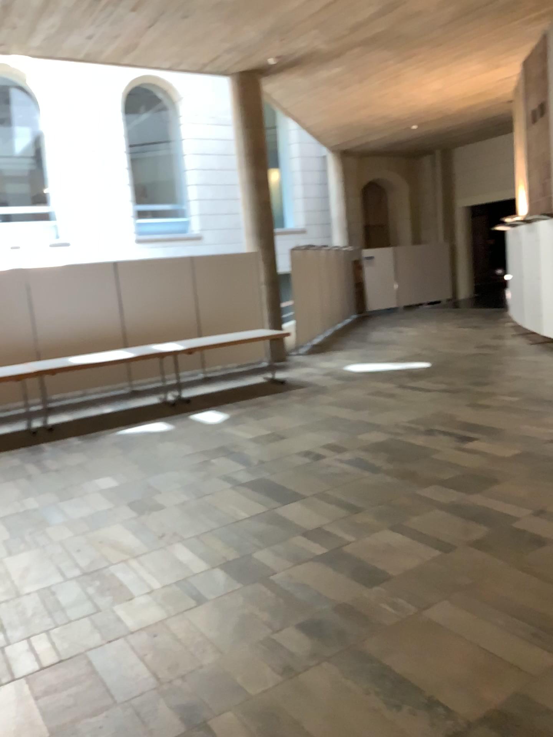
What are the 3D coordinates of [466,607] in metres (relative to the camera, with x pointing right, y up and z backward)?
(0.85, -1.10, -2.76)

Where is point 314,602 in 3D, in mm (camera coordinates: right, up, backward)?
(183, -1140, -2922)

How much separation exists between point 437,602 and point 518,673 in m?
0.56

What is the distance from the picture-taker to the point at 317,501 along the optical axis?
4.21 metres

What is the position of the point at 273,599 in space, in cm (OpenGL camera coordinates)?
(-1, -115, -298)

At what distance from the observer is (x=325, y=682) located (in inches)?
92.6

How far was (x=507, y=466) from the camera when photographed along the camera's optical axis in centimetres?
448

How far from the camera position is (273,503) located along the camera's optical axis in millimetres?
4238

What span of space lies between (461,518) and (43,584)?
2.41 metres

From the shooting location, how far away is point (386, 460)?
489 cm

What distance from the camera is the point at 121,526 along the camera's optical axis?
4062 millimetres

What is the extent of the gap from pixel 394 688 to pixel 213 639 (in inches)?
32.4

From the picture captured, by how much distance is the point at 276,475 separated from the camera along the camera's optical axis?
15.9ft

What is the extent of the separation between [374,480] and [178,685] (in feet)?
7.77

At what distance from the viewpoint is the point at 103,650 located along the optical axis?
8.88ft

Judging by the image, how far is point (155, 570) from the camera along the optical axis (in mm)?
3410
